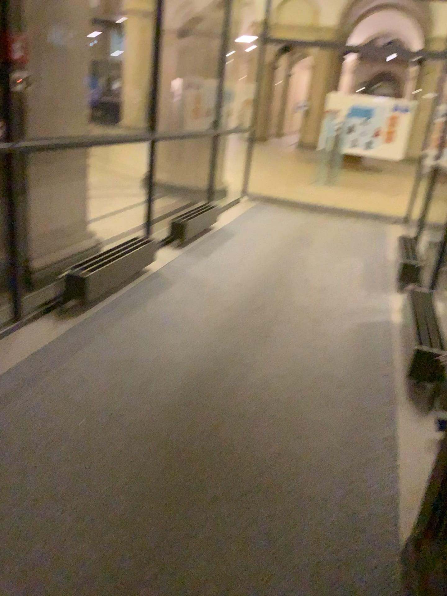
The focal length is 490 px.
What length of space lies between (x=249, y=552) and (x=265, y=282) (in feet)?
9.76

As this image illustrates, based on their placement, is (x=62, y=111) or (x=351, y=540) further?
(x=62, y=111)

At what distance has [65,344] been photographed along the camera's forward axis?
308cm

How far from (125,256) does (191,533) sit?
2605 millimetres

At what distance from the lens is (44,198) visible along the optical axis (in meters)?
3.81

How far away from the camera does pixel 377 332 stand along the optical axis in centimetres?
376

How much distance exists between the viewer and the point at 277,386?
2914 millimetres

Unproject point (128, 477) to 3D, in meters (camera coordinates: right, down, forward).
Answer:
(-0.40, 0.79, 2.09)

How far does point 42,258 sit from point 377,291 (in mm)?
2941

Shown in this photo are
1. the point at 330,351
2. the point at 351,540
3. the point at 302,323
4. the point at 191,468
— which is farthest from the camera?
the point at 302,323

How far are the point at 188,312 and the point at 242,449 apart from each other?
159 cm

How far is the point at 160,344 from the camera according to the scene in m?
3.24

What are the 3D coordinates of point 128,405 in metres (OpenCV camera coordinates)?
(-0.49, 0.59, 2.57)

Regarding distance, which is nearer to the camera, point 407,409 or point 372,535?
point 372,535

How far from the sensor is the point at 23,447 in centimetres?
220

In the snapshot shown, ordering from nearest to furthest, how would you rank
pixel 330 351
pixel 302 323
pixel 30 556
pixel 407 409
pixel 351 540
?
pixel 30 556, pixel 351 540, pixel 407 409, pixel 330 351, pixel 302 323

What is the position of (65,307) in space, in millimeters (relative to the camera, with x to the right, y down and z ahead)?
(-1138, 115, 3572)

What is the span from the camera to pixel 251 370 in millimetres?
3057

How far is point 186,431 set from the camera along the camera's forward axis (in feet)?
7.97

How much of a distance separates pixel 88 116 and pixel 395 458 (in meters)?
3.55

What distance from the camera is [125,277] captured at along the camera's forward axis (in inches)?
160

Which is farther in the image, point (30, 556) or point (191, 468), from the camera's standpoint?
point (191, 468)

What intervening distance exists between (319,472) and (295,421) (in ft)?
1.24
